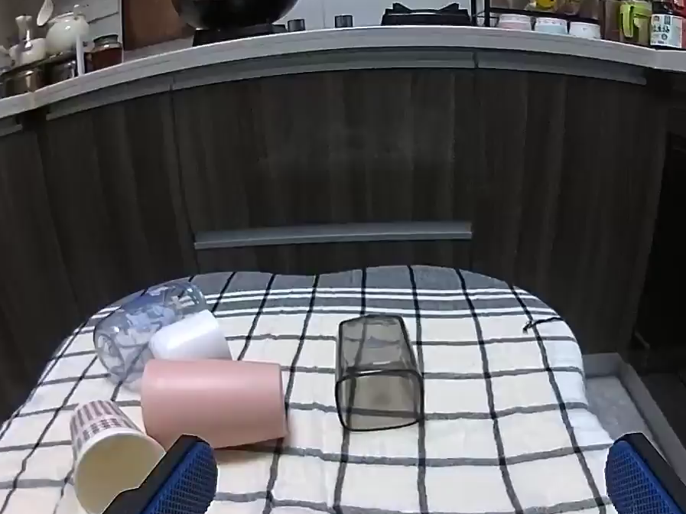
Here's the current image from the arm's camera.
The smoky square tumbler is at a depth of 339 mm.
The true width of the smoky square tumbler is 61 mm.
